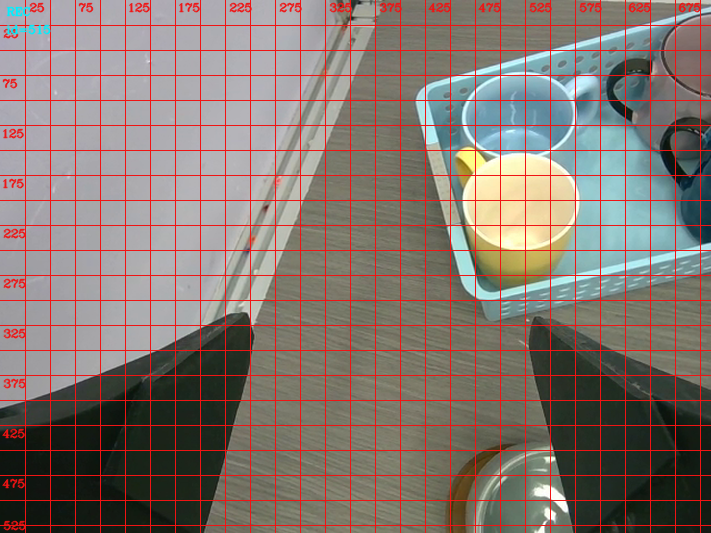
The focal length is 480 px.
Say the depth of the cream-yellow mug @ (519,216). About 13.8 inches.
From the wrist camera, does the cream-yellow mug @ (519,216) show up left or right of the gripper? Right.
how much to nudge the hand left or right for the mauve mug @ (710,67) 9.9 inches to the right.
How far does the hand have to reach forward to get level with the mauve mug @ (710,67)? About 11.1 inches.
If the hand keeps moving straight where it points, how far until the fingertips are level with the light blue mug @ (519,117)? About 11.7 inches.
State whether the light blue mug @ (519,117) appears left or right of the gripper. Right.
